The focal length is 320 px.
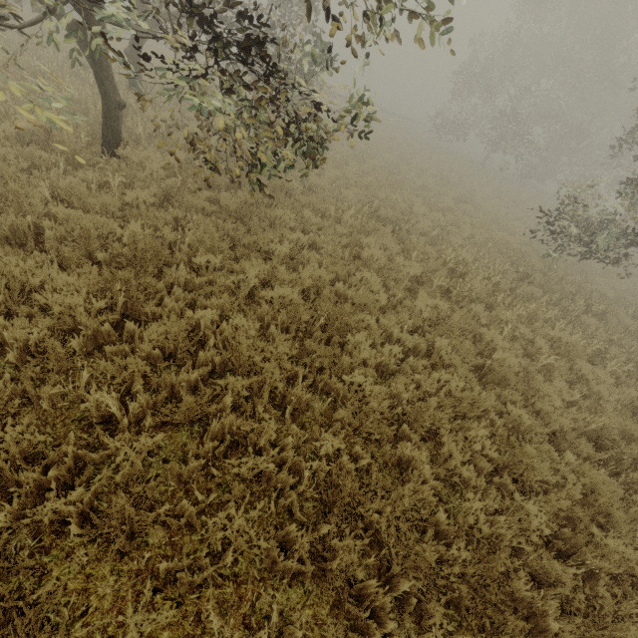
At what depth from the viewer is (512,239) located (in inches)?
513

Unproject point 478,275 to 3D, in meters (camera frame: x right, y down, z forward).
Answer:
(4.33, -1.17, 8.62)

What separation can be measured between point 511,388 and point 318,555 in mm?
4341

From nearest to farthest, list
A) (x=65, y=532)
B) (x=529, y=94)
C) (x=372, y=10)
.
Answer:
(x=65, y=532) → (x=372, y=10) → (x=529, y=94)

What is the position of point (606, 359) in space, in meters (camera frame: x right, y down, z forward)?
(7.19, 1.01, 7.98)

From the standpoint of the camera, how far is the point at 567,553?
4.04 m

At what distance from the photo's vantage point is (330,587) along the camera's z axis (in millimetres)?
2838

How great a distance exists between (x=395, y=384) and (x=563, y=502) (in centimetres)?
244

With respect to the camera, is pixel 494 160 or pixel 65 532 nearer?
pixel 65 532

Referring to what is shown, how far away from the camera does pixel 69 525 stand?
275 cm

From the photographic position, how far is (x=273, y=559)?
2.86 m

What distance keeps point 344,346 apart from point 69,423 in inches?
143

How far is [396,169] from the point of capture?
16594mm

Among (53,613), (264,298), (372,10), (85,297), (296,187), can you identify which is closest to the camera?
(53,613)

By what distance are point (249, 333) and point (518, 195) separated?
26.5 m

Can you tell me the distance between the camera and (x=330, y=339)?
222 inches

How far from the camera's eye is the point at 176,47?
3.81 m

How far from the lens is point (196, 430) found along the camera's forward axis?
146 inches

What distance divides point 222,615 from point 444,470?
2.95 m

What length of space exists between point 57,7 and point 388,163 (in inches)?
603

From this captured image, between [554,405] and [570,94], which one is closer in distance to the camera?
[554,405]

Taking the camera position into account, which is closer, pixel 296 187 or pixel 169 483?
pixel 169 483

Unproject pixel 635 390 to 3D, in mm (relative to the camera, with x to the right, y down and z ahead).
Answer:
(7321, 1649, 7379)
